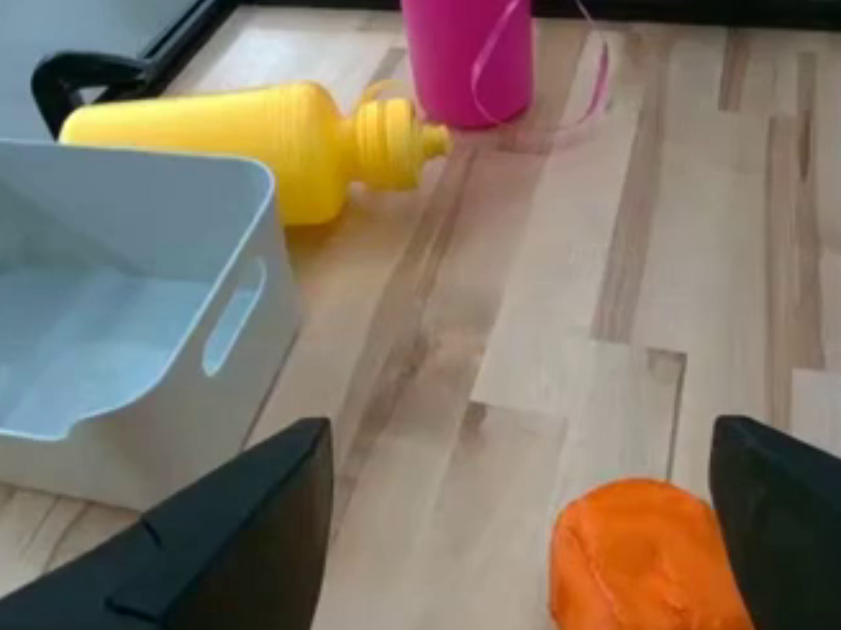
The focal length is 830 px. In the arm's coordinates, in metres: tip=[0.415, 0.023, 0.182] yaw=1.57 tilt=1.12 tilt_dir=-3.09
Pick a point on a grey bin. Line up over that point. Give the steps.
Grey bin: at (29, 318)
Where the gripper would land: below the picture
Gap right in the picture ≈ -0.244 m
Gap up in the picture ≈ 0.221 m
Picture right, in the arm's axes = (cos(yaw), sin(yaw)) = (cos(1.57), sin(1.57)) = (0.001, 1.000)
Picture up, in the arm's axes = (-sin(yaw), cos(yaw)) = (-1.000, 0.001)
Move = gap right * picture right + gap up * picture up = -0.244 * (0.001, 1.000) + 0.221 * (-1.000, 0.001) = (-0.221, -0.244) m
Target = tip + move = (0.415, 0.023) + (-0.221, -0.244) = (0.194, -0.221) m
Distance to move = sqrt((-0.221)^2 + (-0.244)^2) = 0.329 m
Lined up to begin with (within 0.02 m)? 0.329 >= 0.02, so no
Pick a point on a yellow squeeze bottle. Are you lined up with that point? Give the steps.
Yellow squeeze bottle: at (280, 126)
Where the gripper would land: below the picture
Gap right in the picture ≈ -0.108 m
Gap up in the picture ≈ 0.282 m
Picture right, in the arm's axes = (cos(yaw), sin(yaw)) = (cos(1.57), sin(1.57)) = (0.001, 1.000)
Picture up, in the arm's axes = (-sin(yaw), cos(yaw)) = (-1.000, 0.001)
Move = gap right * picture right + gap up * picture up = -0.108 * (0.001, 1.000) + 0.282 * (-1.000, 0.001) = (-0.282, -0.108) m
Target = tip + move = (0.415, 0.023) + (-0.282, -0.108) = (0.133, -0.085) m
Distance to move = sqrt((-0.282)^2 + (-0.108)^2) = 0.302 m
Lined up (within 0.02 m)? 0.302 >= 0.02, so no
